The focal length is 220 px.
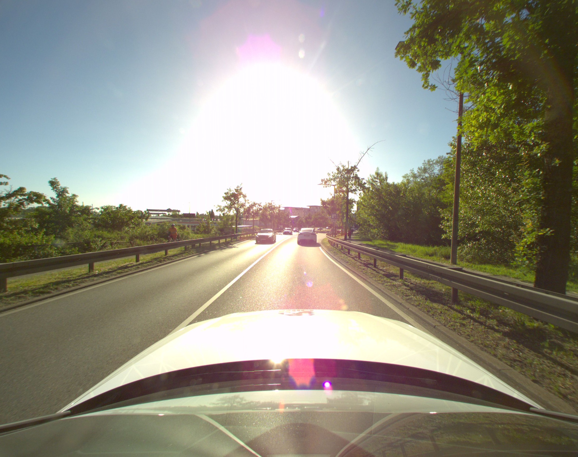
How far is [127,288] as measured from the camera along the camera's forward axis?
562cm

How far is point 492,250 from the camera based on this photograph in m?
10.6

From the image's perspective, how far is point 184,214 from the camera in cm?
6015

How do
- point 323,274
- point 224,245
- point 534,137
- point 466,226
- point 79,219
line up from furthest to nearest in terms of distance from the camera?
point 224,245, point 79,219, point 466,226, point 323,274, point 534,137

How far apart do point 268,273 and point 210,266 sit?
9.35 ft

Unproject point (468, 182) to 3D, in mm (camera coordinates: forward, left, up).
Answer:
(9773, -7928, 1973)

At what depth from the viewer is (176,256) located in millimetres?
10625

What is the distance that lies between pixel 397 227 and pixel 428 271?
755 inches

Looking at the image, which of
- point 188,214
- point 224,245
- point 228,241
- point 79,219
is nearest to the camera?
point 79,219

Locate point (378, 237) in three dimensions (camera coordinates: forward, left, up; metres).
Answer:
(23.04, -9.13, -1.09)

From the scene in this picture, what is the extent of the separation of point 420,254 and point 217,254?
38.7 feet

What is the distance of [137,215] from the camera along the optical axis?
51.6 feet

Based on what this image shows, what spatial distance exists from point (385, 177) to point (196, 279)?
23.3 metres

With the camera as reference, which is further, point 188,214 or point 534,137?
point 188,214

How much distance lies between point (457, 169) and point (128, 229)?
20086mm

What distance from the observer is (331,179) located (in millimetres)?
14431

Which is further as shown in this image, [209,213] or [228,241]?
[209,213]

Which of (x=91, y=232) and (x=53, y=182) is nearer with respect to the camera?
(x=91, y=232)

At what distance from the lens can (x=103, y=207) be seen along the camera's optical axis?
14573 millimetres

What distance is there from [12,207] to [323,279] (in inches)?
576

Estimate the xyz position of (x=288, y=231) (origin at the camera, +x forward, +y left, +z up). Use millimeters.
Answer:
(50325, 997, -1063)

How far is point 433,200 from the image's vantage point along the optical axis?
15.4 metres

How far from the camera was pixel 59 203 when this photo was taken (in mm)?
12759
